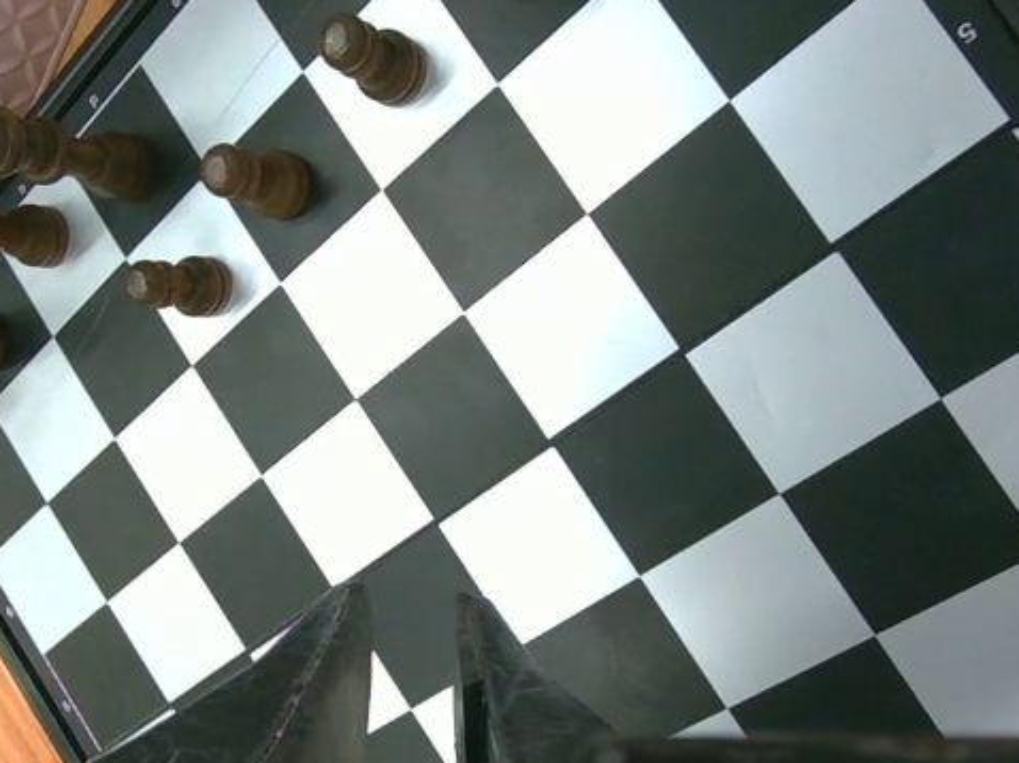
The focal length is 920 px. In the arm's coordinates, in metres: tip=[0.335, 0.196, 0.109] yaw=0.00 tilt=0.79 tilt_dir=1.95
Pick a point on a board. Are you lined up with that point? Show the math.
Board: pixel (757, 346)
Where the gripper would land if it went straight down: (531, 531)
Error right in the picture ≈ 0.050 m
Error up in the picture ≈ 0.042 m
Picture right, in the arm's axes = (cos(yaw), sin(yaw)) = (cos(0.00), sin(0.00)) = (1.000, 0.000)
Picture up, in the arm's axes = (-sin(yaw), cos(yaw)) = (0.000, 1.000)
Move = error right × picture right + error up × picture up = 0.050 × (1.000, 0.000) + 0.042 × (0.000, 1.000) = (0.050, 0.042) m
New position = tip + move = (0.335, 0.196) + (0.050, 0.042) = (0.385, 0.238) m
Distance to move = √(0.050² + 0.042²) = 0.065 m
Lined up (within 0.02 m)? 0.065 ≥ 0.02, so no
